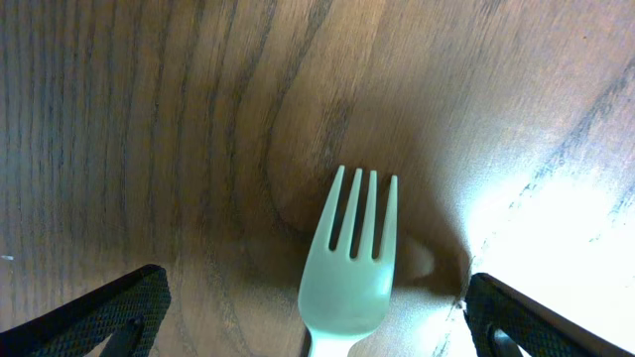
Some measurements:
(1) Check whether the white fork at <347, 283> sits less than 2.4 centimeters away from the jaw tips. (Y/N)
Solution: Y
